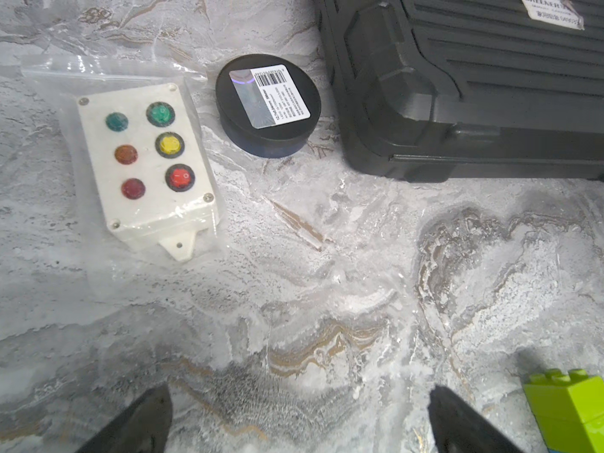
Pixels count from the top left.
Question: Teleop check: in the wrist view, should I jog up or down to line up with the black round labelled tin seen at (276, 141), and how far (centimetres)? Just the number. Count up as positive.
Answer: 5.4

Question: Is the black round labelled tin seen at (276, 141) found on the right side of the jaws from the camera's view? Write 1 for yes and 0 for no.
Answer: 0

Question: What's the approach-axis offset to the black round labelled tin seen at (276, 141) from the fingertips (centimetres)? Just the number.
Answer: 15.9

